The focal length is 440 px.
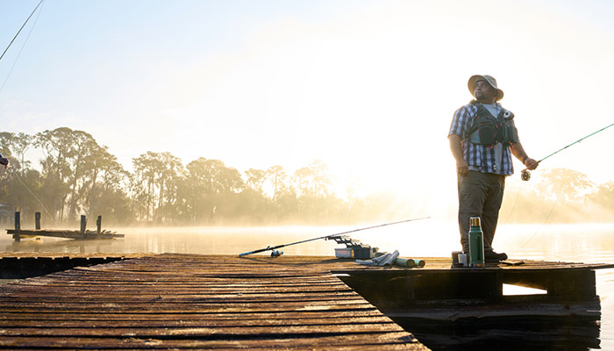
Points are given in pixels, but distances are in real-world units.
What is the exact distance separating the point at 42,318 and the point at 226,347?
4.16 ft

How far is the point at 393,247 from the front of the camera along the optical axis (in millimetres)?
22516

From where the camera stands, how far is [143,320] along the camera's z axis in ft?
7.98

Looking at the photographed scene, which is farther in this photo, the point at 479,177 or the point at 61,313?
the point at 479,177

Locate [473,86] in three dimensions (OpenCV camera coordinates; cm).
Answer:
(243, -130, 637)

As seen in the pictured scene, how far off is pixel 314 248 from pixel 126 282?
61.6 feet

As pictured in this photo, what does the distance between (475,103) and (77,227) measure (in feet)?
213

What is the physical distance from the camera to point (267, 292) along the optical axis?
3375mm

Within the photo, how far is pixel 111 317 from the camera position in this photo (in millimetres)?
2510

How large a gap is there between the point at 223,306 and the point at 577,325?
4666mm

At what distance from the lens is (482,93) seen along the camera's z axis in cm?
615

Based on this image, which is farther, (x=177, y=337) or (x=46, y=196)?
(x=46, y=196)

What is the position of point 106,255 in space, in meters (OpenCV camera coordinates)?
(-3.53, 1.41, 7.69)

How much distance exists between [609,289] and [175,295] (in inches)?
341

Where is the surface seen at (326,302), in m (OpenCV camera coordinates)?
(0.13, 0.85, 2.92)

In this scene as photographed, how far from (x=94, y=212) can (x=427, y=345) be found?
71769 mm

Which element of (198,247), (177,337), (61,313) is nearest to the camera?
(177,337)

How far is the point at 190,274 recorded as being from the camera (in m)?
4.61

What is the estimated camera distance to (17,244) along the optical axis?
29.4m

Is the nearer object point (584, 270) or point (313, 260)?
point (584, 270)

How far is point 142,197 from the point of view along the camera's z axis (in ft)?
242

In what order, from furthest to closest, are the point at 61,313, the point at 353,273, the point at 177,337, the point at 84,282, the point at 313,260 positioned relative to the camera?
the point at 313,260 > the point at 353,273 > the point at 84,282 > the point at 61,313 > the point at 177,337

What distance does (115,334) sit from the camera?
7.01 ft
